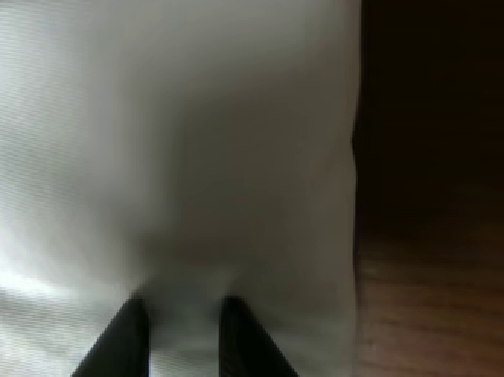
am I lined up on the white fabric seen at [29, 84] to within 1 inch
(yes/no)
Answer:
No
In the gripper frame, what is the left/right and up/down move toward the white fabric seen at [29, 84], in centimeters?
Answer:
Left: 3.0 centimeters / up: 4.4 centimeters.
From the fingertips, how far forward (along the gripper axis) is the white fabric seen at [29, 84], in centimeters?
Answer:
Approximately 2.3 centimeters.
